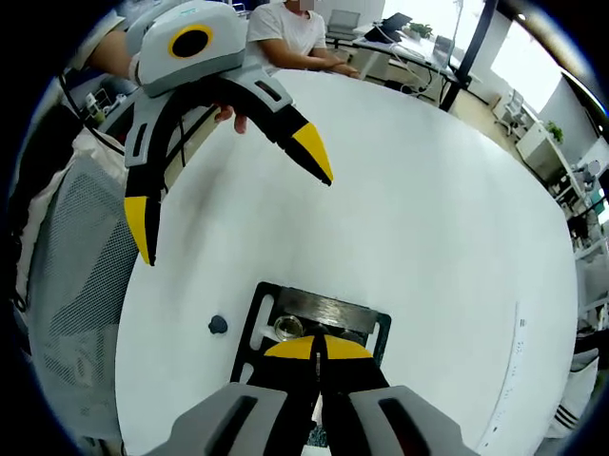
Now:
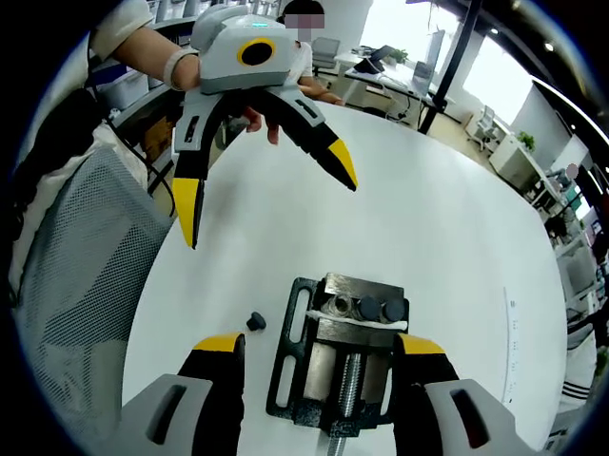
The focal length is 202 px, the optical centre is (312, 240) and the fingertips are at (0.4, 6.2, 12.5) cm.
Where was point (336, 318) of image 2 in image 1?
[282, 339]
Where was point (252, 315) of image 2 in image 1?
[212, 319]
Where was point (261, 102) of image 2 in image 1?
[216, 91]
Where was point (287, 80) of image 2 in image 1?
[246, 60]
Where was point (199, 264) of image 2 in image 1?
[176, 265]
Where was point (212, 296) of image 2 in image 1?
[183, 296]
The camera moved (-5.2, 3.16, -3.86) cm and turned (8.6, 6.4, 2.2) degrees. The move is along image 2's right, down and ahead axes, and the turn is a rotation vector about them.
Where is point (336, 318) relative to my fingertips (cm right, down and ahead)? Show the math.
Match in image 1: (282, 339)
Lens distortion: small
Corrected for the turn = (282, 339) rotated by (-8.6, -6.4, -2.2) degrees = (259, 385)
Shift in x = 259 - 336 = -77 px
Pixels from centre = 259 - 312 = -53 px
Depth = (focal length * move right - pixels from centre * move ahead) / shift = (202 * (-5.2) - (-53) * (-3.86)) / (-77) = (-1050.4 - 204.58) / (-77) = -1254.98 / (-77) = 16.3 cm
Right of the camera ≈ 2.0 cm
Down from the camera ≈ 6.7 cm
Offset = (right, down, depth) - fingertips = (2.0, 6.7, 16.3) - (0.4, 6.2, 12.5) = (1.6, 0.5, 3.8) cm
If I closed now, would that point be between the fingertips? no
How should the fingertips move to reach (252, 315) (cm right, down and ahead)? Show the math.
Match in image 1: (212, 319)
Lens distortion: too large to triangulate
Depth by eye ≈ 18.1 cm
Right of the camera ≈ -5.9 cm
Down from the camera ≈ 7.3 cm
Offset = (right, down, depth) - fingertips = (-5.9, 7.3, 18.1) - (0.4, 6.2, 12.5) = (-6.3, 1.1, 5.6) cm
If I closed now, would that point be between the fingertips? no
